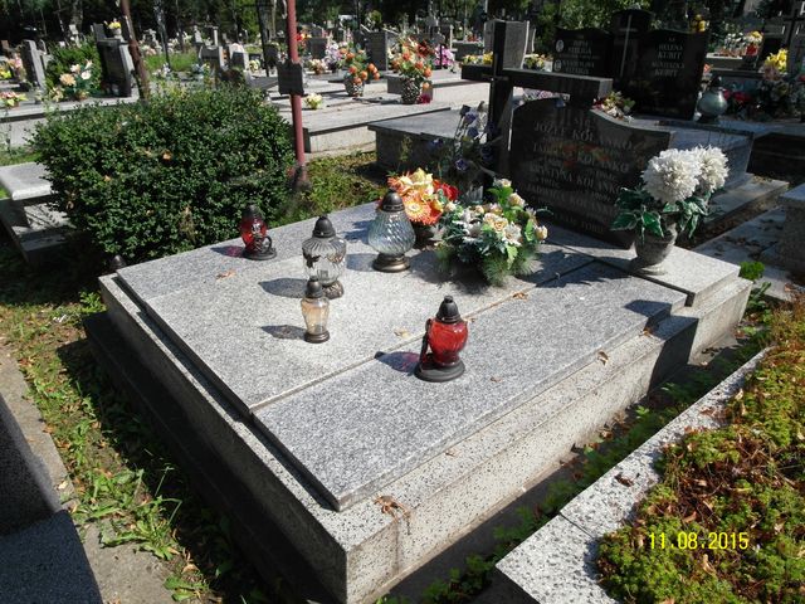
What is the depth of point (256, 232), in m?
2.504
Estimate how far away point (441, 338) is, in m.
1.512
